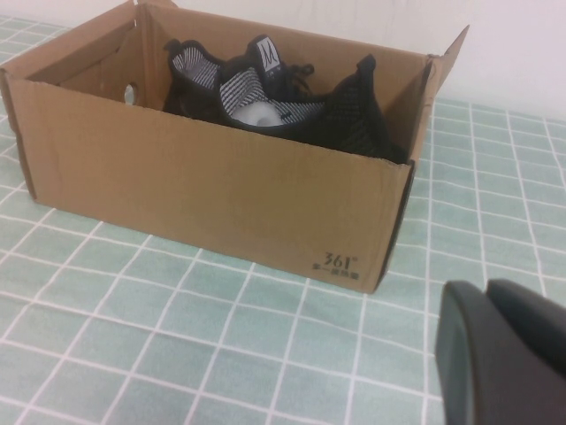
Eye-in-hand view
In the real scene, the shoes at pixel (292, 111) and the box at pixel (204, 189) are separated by 12.6 centimeters, point to point.
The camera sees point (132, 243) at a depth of 44.2 centimeters.
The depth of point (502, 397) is 6.7 centimeters.
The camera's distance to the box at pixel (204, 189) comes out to 41.2 centimeters.
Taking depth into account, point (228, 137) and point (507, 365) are 31.8 centimeters apart.
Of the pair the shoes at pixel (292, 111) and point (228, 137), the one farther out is the shoes at pixel (292, 111).
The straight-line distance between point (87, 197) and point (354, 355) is 25.3 centimeters.
